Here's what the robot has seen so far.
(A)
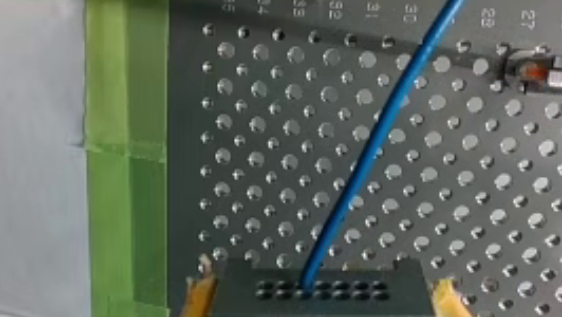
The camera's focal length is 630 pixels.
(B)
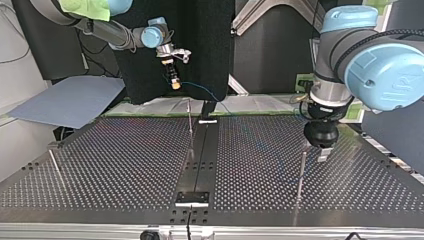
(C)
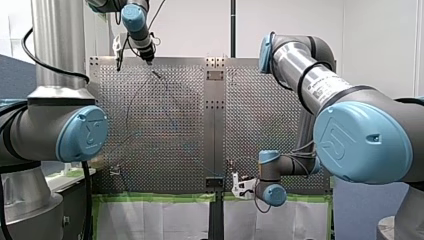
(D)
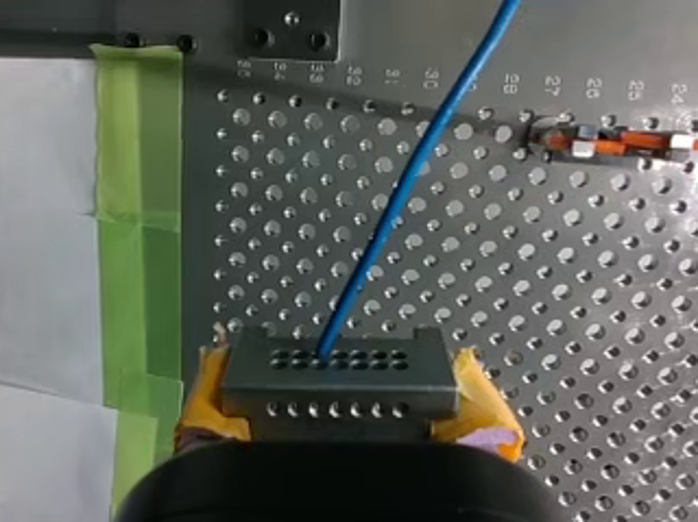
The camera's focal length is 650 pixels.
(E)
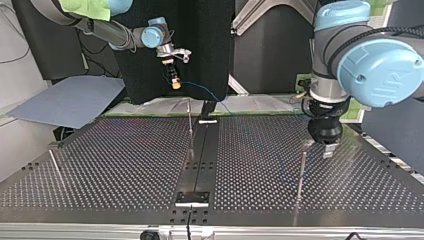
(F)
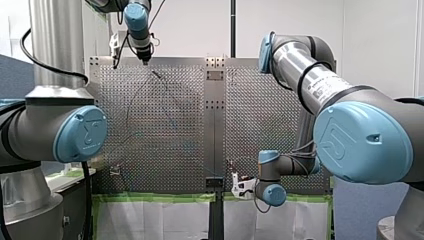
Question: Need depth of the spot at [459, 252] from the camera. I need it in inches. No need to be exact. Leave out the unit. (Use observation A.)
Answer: 14

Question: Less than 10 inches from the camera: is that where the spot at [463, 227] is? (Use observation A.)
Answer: no

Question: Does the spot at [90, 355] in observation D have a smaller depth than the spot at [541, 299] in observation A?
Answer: no

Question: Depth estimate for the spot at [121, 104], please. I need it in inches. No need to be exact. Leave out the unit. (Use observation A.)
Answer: 15

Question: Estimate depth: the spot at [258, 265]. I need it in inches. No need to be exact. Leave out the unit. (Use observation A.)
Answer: 15

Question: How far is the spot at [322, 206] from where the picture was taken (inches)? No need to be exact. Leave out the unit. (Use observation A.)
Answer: 14

